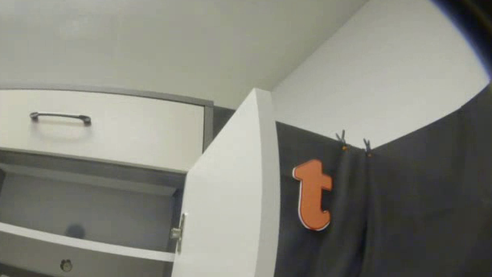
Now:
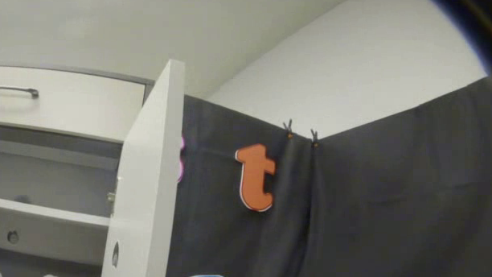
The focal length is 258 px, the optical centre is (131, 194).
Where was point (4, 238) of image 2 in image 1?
[57, 266]
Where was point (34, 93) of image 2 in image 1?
[86, 120]
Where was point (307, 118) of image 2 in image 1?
[357, 128]
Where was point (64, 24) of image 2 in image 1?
[102, 41]
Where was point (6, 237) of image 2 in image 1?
[59, 266]
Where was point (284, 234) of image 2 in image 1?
[341, 253]
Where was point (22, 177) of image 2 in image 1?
[76, 204]
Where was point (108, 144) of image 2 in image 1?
[170, 174]
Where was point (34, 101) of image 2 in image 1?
[87, 129]
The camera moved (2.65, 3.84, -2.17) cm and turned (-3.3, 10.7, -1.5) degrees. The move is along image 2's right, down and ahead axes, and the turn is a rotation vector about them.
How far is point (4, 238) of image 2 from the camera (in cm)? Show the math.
In image 1: (57, 266)
Lens distortion: too large to triangulate
Estimated depth ≈ 63.3 cm
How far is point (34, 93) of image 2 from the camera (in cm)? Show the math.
In image 1: (86, 120)
Lens distortion: too large to triangulate
Estimated depth ≈ 41.6 cm
